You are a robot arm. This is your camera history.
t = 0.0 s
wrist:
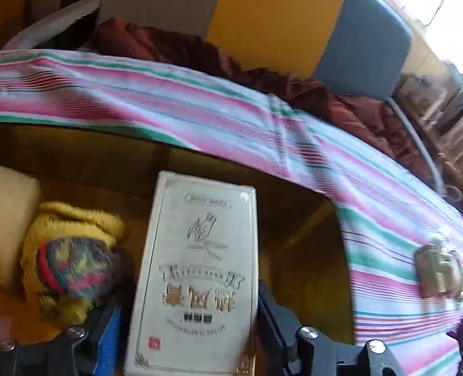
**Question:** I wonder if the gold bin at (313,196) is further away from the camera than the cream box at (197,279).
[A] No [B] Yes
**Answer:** [B] Yes

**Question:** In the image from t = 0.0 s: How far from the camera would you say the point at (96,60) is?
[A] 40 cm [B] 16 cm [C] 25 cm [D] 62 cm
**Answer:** [C] 25 cm

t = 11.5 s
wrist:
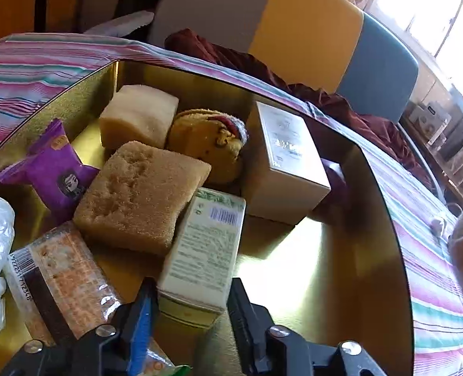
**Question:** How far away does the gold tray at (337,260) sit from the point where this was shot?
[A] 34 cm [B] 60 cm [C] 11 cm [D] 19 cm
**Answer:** [D] 19 cm

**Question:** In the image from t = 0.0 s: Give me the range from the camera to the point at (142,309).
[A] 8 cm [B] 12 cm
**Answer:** [A] 8 cm

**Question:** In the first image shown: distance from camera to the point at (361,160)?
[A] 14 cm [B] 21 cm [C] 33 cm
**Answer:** [C] 33 cm

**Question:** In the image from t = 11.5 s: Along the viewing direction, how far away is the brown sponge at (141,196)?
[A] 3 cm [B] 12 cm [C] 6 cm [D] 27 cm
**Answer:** [B] 12 cm

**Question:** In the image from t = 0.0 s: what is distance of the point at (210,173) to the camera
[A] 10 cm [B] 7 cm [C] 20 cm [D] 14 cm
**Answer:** [D] 14 cm

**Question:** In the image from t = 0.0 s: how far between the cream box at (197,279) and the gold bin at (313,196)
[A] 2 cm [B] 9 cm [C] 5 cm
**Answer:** [B] 9 cm

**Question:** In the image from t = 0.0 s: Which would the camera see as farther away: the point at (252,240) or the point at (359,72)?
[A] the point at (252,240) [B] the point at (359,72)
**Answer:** [B] the point at (359,72)

